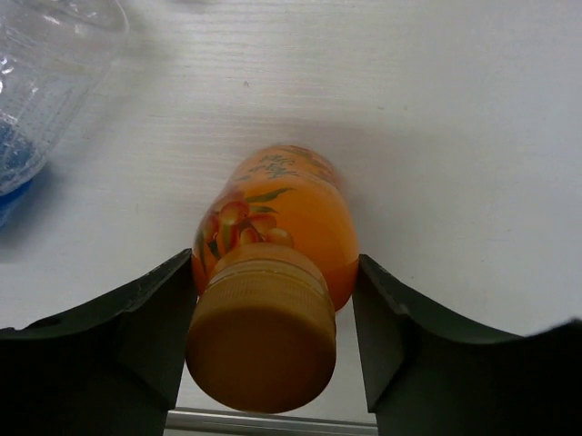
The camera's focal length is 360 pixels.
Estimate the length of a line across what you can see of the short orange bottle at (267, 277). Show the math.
True size ≈ 5.4 cm
Edge pixels: (194, 272), (353, 284)
Size in pixels = sqrt((353 - 194)^2 + (284 - 272)^2) = 159 px
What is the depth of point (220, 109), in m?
0.179
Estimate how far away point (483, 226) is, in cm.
20.0
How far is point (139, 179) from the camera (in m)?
0.196
